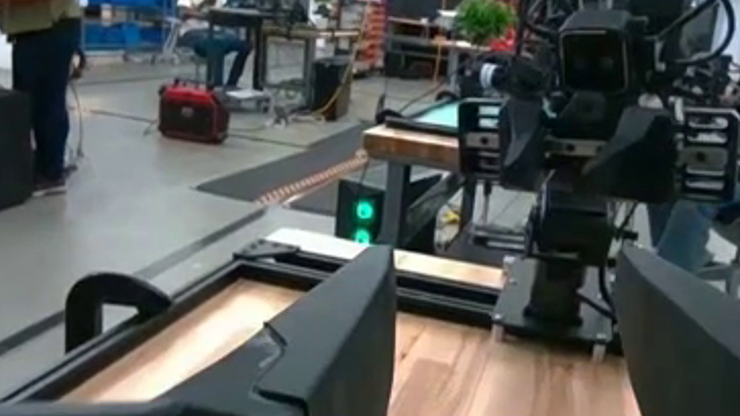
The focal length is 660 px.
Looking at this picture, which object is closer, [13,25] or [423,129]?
[423,129]

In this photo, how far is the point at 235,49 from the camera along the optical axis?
5.334 metres

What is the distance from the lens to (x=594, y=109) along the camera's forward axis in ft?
1.380

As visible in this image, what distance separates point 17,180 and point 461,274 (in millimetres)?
3177

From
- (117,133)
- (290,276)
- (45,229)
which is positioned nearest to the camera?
(290,276)

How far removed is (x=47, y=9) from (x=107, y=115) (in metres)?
2.086

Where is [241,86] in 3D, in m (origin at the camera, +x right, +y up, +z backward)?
(-1.026, 0.995, -5.521)

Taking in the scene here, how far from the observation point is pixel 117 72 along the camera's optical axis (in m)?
5.747

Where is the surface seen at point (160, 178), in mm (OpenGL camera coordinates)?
(-1197, 179, -4021)

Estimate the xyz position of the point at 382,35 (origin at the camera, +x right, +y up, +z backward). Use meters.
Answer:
(0.105, 1.366, -5.197)

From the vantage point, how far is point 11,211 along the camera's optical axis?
3401mm

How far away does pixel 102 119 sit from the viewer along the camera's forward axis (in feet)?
17.364

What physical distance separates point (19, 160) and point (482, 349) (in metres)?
3.288

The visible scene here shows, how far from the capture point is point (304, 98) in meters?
5.436

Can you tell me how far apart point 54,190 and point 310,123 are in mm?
2132

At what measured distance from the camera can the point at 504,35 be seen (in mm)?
2543

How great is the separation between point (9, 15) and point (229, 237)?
4.948ft

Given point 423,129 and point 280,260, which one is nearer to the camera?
point 280,260

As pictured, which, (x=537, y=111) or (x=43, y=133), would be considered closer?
(x=537, y=111)

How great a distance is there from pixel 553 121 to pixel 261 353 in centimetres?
39.3

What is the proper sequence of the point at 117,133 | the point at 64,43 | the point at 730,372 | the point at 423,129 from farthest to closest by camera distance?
the point at 117,133
the point at 64,43
the point at 423,129
the point at 730,372

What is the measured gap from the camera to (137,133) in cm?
498.2

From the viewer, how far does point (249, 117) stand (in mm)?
5486
